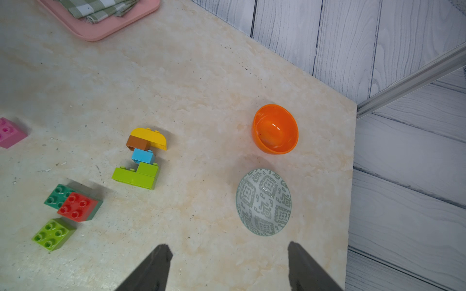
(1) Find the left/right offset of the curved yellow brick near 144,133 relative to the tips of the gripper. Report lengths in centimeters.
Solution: left: 15.9cm
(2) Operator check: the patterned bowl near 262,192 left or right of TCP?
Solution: right
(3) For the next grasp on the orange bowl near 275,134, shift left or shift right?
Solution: right
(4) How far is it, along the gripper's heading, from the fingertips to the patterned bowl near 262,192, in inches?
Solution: roughly 8.6in
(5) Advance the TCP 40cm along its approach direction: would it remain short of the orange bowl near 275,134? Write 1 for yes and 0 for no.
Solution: 0
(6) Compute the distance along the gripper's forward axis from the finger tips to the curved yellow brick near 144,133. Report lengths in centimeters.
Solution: roughly 22.0cm
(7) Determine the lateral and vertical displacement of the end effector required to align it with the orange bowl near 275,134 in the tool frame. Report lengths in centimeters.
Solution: right: 10.6cm, then down: 4.7cm
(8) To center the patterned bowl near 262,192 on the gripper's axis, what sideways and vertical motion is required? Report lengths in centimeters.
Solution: right: 6.8cm, then down: 13.7cm
